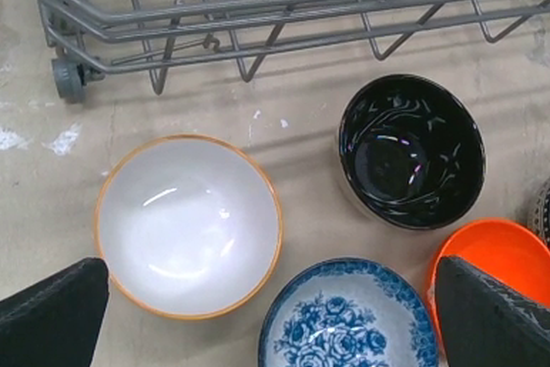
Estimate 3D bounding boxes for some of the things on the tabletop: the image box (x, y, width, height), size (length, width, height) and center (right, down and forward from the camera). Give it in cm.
1. black bowl: [338, 74, 148, 156], [11.0, 9.3, 6.0], [9.5, -2.1, 41.3] cm

